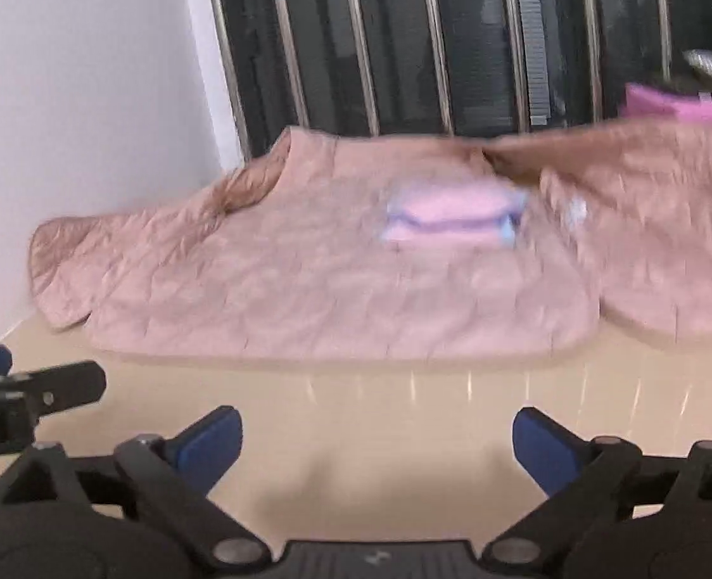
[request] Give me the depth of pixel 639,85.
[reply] around 62.6 centimeters
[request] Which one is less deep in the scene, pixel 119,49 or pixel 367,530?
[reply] pixel 367,530
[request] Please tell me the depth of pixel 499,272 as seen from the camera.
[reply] around 41.5 centimeters
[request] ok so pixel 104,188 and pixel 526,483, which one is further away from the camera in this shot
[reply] pixel 104,188
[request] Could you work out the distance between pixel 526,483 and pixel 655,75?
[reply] around 75.1 centimeters
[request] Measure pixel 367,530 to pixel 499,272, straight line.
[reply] around 27.0 centimeters
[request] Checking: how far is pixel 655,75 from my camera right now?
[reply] around 62.8 centimeters
